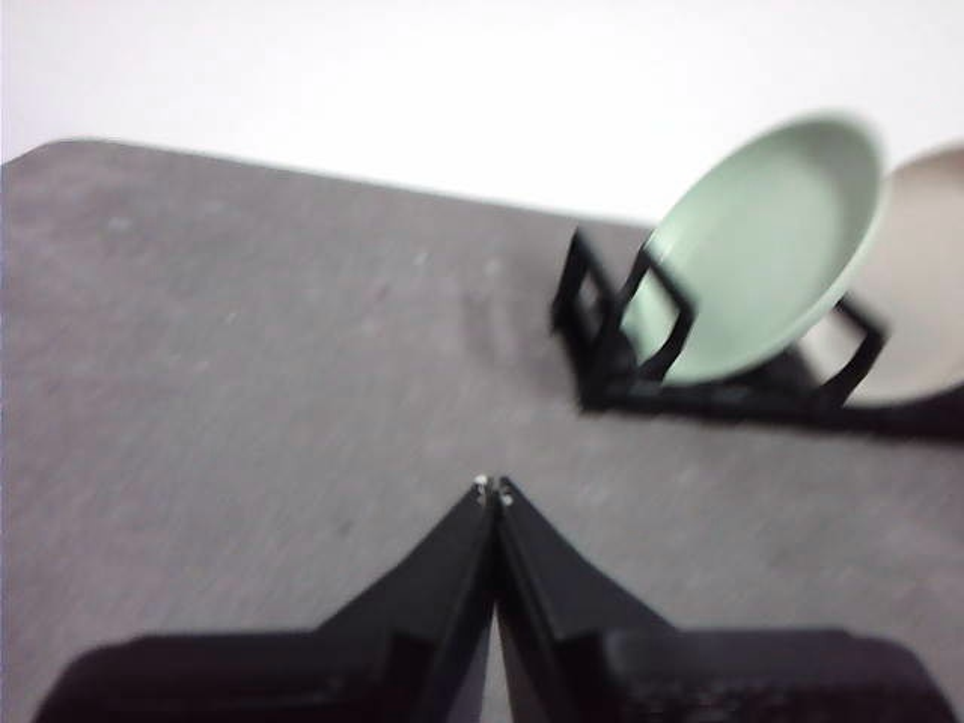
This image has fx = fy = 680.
which way to nudge the arm for the green plate at <764, 241>, left or right -> right
Find the depth of the green plate at <764, 241>. -> 463mm
